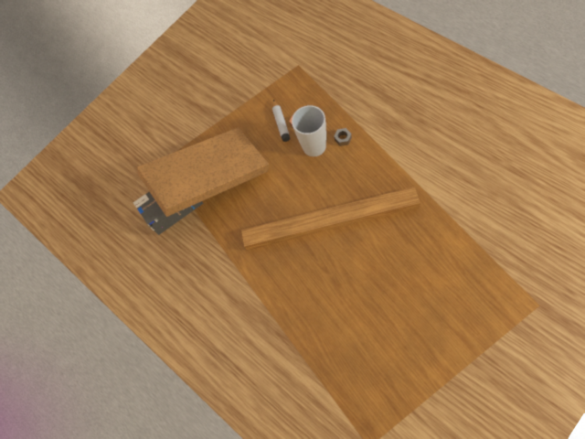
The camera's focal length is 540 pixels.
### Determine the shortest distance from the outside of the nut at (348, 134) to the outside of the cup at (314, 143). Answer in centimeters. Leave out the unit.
1.5

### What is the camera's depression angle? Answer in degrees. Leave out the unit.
65

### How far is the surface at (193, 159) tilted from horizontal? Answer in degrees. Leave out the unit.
21

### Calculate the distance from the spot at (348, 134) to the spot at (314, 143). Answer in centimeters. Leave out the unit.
7.4

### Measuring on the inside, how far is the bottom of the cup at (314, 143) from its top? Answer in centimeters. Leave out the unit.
7.5

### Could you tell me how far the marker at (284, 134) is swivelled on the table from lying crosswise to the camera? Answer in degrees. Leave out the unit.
75

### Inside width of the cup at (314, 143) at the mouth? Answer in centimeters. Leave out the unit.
4.9

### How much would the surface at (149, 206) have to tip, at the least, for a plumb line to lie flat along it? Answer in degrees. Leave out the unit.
90

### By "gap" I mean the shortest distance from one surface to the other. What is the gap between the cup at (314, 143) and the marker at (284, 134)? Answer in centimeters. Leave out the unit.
2.3

